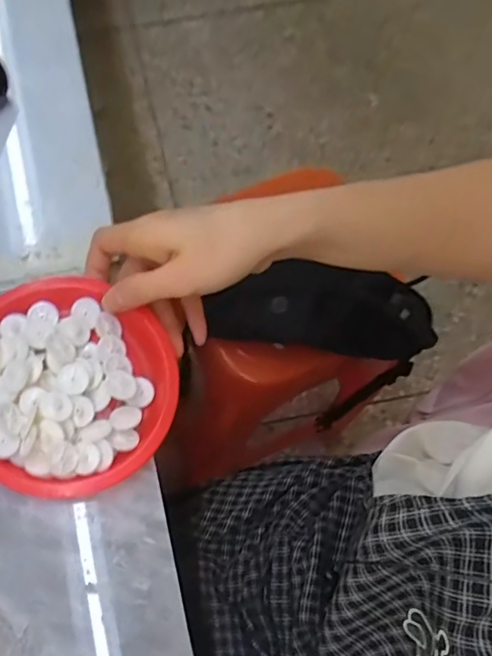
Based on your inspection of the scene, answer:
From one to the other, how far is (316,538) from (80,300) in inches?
9.91

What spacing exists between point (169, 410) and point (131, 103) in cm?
133.5

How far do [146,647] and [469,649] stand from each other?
0.587 ft

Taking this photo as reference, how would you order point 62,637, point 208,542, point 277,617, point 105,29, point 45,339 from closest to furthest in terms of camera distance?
point 62,637 < point 45,339 < point 277,617 < point 208,542 < point 105,29

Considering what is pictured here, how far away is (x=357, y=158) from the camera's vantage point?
1584 mm

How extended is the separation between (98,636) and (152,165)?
1.27 meters

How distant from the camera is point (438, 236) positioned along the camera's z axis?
373mm

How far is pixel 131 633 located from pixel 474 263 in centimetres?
33.1

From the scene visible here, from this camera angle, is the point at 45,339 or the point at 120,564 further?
the point at 45,339

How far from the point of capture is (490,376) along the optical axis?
0.54 metres

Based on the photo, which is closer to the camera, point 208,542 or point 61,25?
point 208,542

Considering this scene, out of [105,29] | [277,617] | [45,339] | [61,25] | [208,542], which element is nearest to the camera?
[45,339]

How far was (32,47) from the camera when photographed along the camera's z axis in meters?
0.46

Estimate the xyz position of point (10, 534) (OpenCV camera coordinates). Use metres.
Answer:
(-0.154, 0.135, 0.291)

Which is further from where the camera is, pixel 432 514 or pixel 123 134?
pixel 123 134

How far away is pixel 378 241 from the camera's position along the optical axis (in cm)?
36.9

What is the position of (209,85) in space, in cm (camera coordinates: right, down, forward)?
(-12.8, -65.2, 167.3)

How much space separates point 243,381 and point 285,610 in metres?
0.35

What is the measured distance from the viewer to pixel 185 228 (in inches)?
13.01

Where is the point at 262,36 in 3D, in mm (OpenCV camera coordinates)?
(14, -737, 1638)

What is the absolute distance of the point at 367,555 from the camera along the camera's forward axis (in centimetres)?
27.0

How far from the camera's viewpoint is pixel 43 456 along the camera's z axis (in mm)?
298

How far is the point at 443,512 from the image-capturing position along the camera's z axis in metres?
0.24
